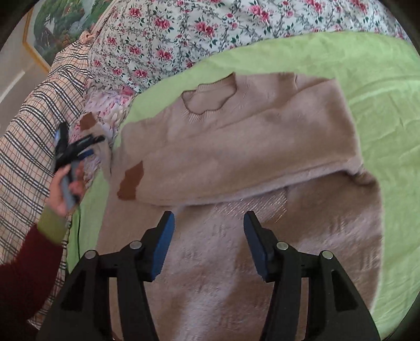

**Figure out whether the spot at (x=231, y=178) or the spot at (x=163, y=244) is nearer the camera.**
the spot at (x=163, y=244)

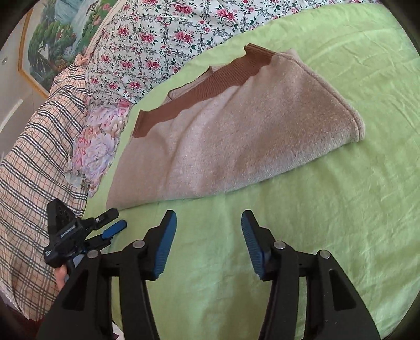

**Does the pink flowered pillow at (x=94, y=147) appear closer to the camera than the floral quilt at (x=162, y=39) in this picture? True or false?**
false

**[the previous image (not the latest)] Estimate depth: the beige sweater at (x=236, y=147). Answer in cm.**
20.7 centimeters

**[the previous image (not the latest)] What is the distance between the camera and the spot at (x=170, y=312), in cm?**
14.2 centimeters

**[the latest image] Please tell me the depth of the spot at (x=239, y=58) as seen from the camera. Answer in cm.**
26.5 centimeters

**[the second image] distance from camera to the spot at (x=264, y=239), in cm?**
8.2 centimeters

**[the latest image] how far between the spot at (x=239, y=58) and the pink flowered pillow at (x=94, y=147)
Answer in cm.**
61.1 centimeters

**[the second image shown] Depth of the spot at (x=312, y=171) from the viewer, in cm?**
11.9 centimeters

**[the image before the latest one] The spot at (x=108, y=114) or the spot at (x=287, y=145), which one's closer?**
the spot at (x=287, y=145)

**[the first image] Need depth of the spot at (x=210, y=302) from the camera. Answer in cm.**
13.9 centimeters

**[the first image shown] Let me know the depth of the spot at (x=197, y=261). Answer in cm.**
17.1 centimeters

